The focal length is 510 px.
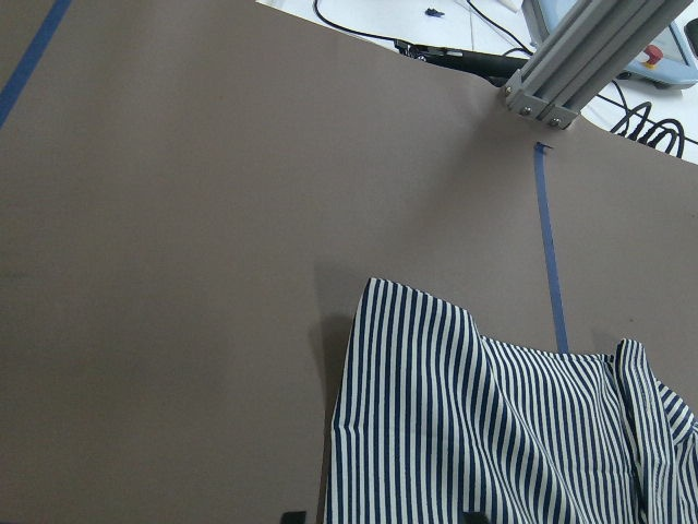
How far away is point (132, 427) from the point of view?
0.256m

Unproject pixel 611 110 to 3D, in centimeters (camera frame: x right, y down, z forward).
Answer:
(37.5, -22.1, 72.6)

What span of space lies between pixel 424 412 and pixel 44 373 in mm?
210

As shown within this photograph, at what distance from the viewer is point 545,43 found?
43.2cm

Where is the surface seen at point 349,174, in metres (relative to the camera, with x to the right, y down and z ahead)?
(0.000, -0.068, 0.379)

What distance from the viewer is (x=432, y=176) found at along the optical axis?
1.338ft

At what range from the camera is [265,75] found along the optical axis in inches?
15.54

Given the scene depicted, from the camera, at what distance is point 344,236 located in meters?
0.353

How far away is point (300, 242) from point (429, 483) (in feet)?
0.550

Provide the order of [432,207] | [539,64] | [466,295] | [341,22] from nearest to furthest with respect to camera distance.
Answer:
[466,295] → [432,207] → [539,64] → [341,22]

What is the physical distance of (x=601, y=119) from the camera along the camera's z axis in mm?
708

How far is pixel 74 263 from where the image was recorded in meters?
0.282

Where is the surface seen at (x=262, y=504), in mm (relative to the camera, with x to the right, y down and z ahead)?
(-45, 123, 261)

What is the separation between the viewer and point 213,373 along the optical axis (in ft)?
0.924

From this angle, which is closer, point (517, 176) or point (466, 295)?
point (466, 295)

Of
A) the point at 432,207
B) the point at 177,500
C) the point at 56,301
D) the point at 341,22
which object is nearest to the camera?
the point at 177,500

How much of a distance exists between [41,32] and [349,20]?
0.390 metres

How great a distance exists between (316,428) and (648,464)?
9.06 inches

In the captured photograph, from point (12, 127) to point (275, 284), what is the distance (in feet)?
0.605

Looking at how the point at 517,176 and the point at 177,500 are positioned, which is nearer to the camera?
the point at 177,500

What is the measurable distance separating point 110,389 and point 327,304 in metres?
0.133

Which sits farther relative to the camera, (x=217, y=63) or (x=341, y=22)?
(x=341, y=22)

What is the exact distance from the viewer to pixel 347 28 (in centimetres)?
62.8
